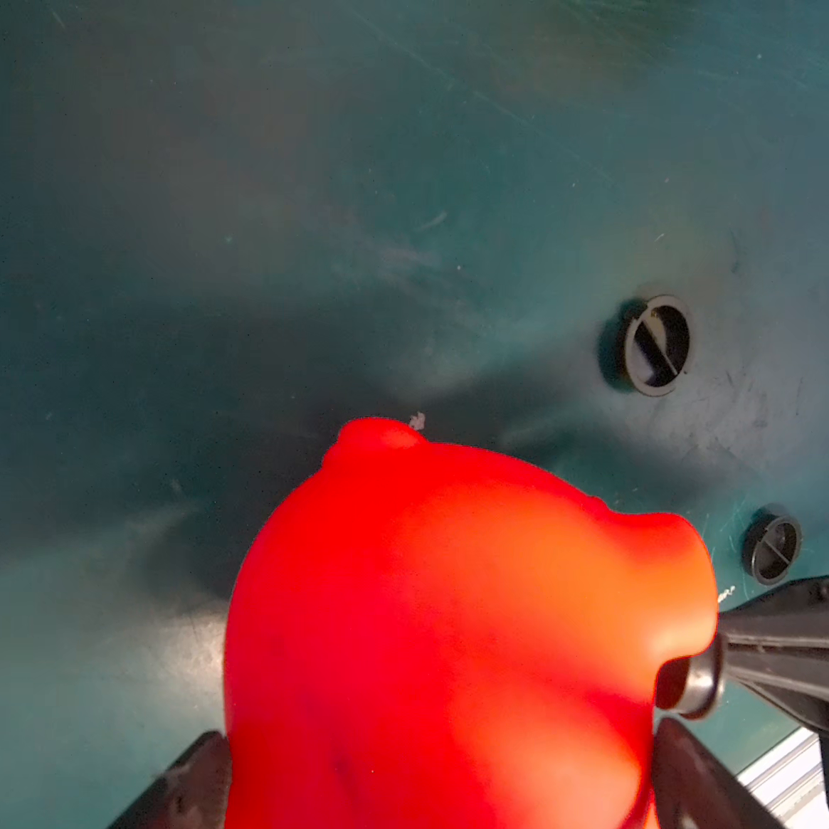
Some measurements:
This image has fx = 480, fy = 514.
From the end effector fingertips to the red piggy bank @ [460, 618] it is 2.2 cm.
